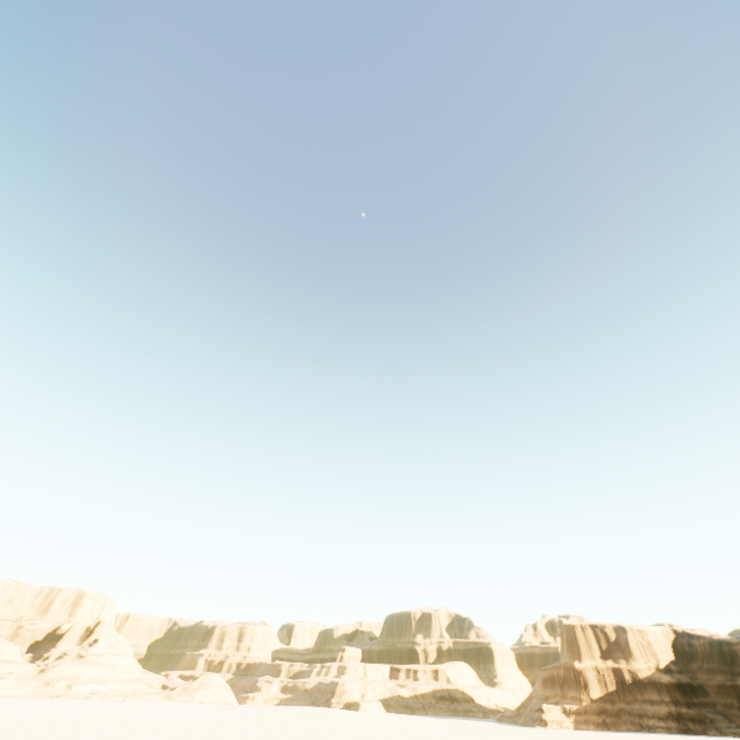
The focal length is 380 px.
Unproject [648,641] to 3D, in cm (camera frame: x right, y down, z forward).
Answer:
(4918, 4762, 6648)

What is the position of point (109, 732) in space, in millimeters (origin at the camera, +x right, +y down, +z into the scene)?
(-24303, 33750, 35602)

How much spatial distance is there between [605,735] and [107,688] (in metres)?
87.6

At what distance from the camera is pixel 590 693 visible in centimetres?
6328

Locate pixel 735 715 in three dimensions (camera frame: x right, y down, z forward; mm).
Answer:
(55994, 52658, 57787)

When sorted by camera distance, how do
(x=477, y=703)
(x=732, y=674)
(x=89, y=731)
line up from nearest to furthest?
(x=89, y=731) < (x=732, y=674) < (x=477, y=703)

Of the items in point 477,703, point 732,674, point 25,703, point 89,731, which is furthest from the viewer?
point 477,703

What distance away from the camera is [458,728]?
56.8 m

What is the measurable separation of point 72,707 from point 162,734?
36.0 meters

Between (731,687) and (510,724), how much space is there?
35.4 m

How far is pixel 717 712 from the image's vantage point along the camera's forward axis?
58327mm

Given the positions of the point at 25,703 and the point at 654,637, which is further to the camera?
the point at 654,637

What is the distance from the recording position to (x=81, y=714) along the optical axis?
162 ft

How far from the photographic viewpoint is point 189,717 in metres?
53.7

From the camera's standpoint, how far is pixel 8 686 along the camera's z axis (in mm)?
69166

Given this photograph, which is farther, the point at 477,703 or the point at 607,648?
the point at 477,703

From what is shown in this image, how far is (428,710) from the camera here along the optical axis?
7414cm

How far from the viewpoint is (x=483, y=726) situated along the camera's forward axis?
2401 inches

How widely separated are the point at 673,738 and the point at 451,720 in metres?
32.9

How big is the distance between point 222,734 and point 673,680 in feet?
229

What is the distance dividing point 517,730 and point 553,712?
9980 mm

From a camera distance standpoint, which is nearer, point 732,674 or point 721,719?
point 721,719

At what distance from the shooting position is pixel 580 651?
68.1 m
